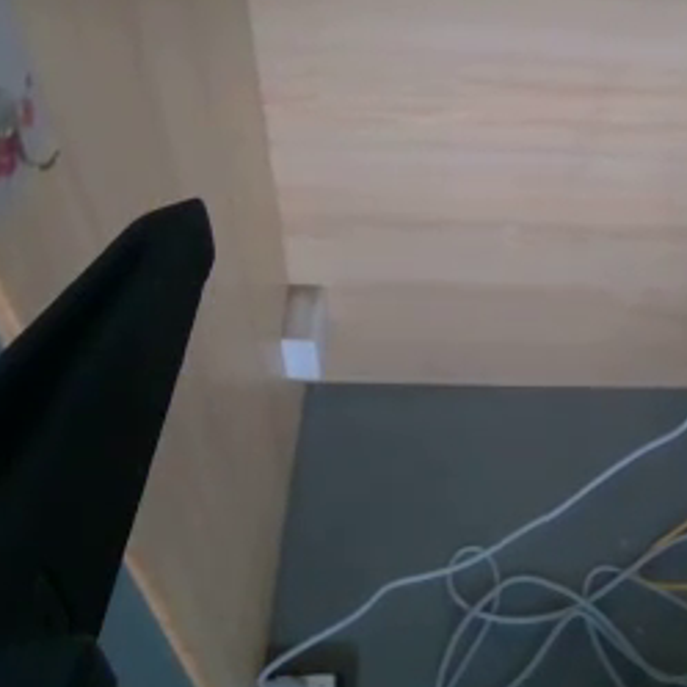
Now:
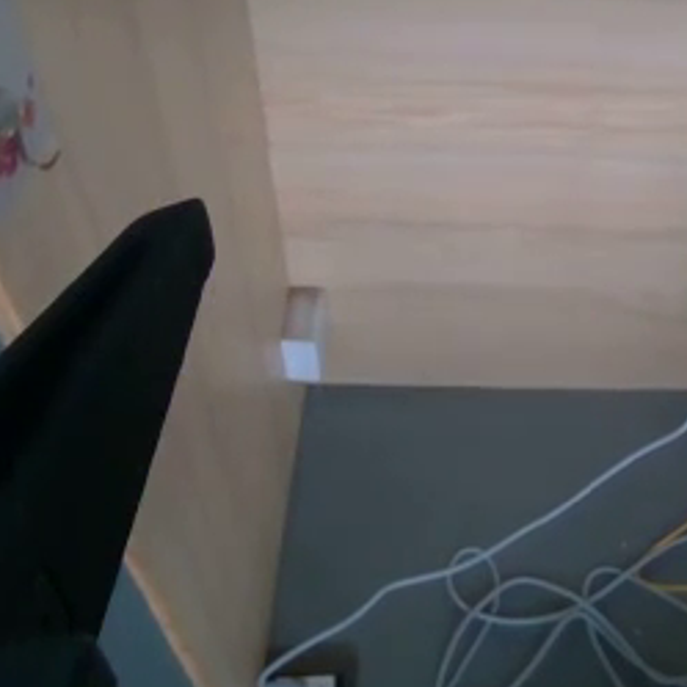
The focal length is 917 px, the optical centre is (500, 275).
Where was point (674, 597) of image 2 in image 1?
[675, 595]
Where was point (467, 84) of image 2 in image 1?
[467, 82]
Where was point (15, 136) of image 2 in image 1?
[13, 136]
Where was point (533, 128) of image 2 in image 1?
[534, 126]
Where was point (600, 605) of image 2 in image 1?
[600, 604]
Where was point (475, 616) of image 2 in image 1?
[476, 615]
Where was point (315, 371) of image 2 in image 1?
[315, 369]
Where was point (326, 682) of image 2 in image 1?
[327, 681]
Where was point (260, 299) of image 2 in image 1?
[260, 297]
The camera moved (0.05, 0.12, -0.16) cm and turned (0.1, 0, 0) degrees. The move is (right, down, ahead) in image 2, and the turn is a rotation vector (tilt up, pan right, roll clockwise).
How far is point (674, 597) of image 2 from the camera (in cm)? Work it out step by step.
Match in image 1: (675, 595)
Lens distortion: small
With the camera's turn undone = (675, 595) rotated by (-0.1, 0, 0) degrees = (675, 597)
Disparity in x = 675 − 674 = 1 px, too small to triangulate
Estimated depth ≈ 110.9 cm
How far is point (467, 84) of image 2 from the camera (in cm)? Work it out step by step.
Match in image 1: (467, 82)
Lens distortion: small
With the camera's turn undone = (467, 82) rotated by (-0.1, 0, 0) degrees = (467, 84)
Disparity in x = 467 − 467 = 0 px, too small to triangulate
Estimated depth ≈ 89.7 cm
